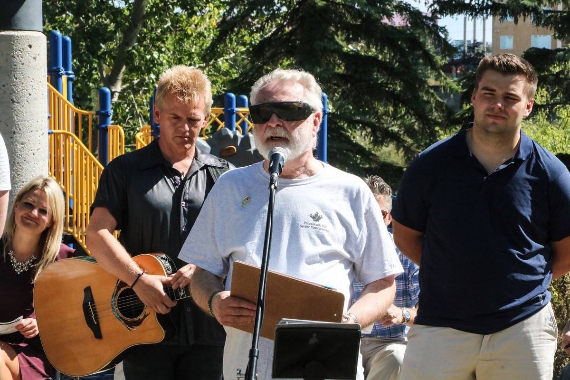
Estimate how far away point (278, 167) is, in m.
4.324
